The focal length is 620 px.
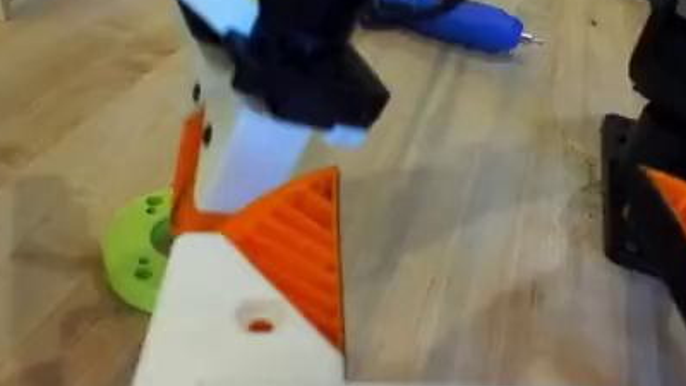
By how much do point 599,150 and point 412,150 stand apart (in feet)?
0.566

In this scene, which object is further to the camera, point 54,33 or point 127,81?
point 54,33

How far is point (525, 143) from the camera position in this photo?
531mm

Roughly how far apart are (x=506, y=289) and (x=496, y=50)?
1.091ft

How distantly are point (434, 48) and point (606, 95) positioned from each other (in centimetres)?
17.7

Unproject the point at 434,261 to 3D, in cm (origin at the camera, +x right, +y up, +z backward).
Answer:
(5.9, -4.4, -40.3)

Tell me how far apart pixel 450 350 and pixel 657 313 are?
14.8 centimetres

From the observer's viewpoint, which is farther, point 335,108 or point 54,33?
point 54,33

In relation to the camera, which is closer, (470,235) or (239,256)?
(239,256)

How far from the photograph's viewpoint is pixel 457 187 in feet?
1.531

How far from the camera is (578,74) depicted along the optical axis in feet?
2.141

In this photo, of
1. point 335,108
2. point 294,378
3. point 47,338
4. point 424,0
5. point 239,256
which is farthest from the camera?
point 424,0

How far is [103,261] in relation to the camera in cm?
36.0

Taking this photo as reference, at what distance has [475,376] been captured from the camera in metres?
0.341

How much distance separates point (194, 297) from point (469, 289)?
0.276 metres

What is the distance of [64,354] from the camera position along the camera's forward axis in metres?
0.312

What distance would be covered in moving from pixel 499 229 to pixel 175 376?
0.349m

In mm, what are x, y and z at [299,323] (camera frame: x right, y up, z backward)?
(-9, -28, -135)

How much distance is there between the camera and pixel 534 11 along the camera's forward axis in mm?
775

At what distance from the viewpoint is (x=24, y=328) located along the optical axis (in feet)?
1.046

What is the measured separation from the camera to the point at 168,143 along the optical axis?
0.453m

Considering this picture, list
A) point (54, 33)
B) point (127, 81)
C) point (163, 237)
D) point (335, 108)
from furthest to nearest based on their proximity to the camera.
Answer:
1. point (54, 33)
2. point (127, 81)
3. point (163, 237)
4. point (335, 108)

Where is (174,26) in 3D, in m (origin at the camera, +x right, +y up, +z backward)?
(-0.162, 0.159, -0.591)
